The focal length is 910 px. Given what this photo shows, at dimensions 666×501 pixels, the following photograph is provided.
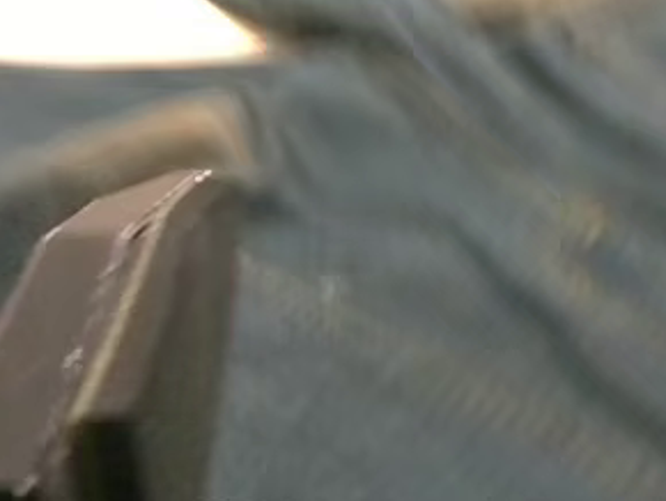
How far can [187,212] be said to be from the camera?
0.259ft

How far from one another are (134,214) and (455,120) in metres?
0.23

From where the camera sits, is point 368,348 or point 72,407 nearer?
point 72,407

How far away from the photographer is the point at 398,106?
0.30 m

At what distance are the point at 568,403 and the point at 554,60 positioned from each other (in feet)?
0.49

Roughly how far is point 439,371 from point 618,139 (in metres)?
0.11

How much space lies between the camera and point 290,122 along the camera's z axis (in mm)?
297

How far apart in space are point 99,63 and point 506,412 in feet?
0.70

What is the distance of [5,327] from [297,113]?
239mm

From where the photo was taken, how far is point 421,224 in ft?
0.87

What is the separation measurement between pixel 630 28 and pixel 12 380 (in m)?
0.32

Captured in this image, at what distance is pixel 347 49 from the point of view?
33.3 centimetres

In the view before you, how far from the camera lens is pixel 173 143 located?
0.28m

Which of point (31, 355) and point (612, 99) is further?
point (612, 99)

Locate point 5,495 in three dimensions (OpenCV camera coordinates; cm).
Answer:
(-1.9, 1.4, 5.7)

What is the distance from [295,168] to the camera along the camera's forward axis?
0.28m

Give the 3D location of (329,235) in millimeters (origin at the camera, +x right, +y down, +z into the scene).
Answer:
(-1, -5, 262)

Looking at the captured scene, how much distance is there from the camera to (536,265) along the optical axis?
0.25 metres

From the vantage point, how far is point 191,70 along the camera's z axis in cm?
32.9

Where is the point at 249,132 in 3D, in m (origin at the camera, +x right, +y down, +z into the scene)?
(-0.027, -0.039, 0.294)
